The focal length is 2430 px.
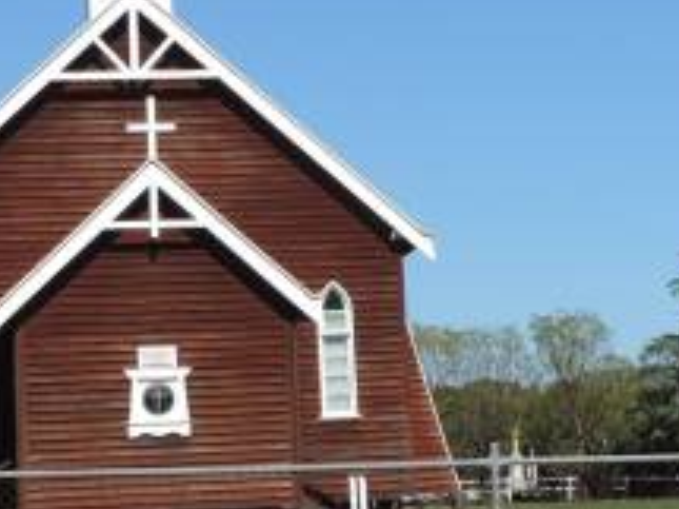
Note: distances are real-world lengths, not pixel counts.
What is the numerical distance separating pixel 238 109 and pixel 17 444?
23.3 ft

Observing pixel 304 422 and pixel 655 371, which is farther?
pixel 655 371

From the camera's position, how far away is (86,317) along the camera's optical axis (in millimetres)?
38986

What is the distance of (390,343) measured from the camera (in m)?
41.8

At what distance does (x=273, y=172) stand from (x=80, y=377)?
17.3 feet

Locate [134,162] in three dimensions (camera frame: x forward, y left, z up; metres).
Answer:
(41.29, 3.46, 1.55)

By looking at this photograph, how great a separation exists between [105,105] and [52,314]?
441cm

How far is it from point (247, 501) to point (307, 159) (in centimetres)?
608

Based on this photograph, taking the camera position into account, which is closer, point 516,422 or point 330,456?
point 330,456

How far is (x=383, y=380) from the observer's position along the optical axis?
4169 centimetres

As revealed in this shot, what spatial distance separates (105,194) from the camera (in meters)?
41.3

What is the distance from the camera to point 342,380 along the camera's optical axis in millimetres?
41487

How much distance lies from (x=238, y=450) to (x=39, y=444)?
3.18 m

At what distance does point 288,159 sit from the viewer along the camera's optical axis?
41794 mm

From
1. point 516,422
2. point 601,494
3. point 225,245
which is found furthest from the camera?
point 516,422

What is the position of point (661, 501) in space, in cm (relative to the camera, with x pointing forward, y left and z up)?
(5293, -705, -540)

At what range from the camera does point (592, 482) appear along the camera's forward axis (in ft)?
194

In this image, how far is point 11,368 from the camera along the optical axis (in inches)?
1581

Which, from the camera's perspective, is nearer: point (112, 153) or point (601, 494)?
point (112, 153)

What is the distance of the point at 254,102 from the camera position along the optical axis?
41.5 m

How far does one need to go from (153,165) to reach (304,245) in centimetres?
399

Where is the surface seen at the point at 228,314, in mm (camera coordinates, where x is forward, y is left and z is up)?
(39516, 1781, -968)

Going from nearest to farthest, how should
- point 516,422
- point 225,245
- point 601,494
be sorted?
point 225,245
point 601,494
point 516,422
